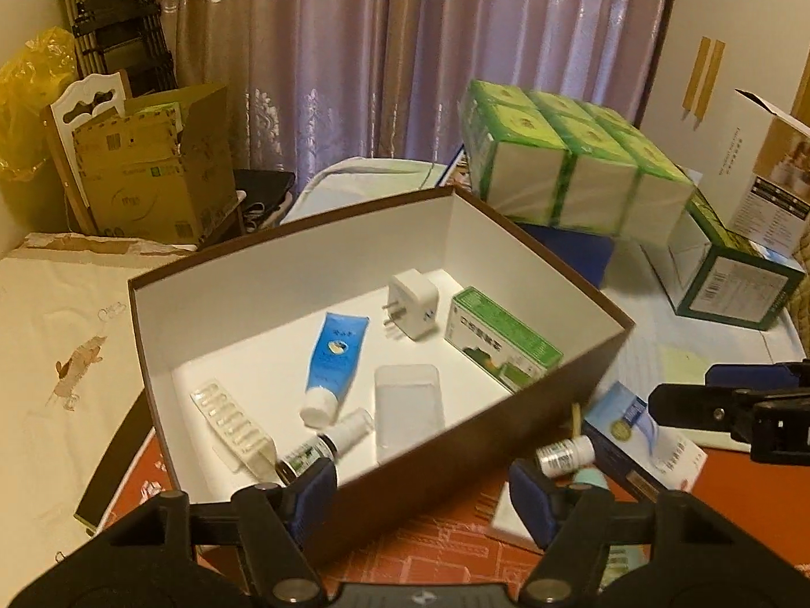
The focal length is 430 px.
Which half of a mirrored copy of this photo contains the small white bottle located at (563,454), right or left?
Left.
Does nudging the small white bottle located at (563,454) toward the left edge of the picture mean closing in on the white plug adapter sideways?
Yes.
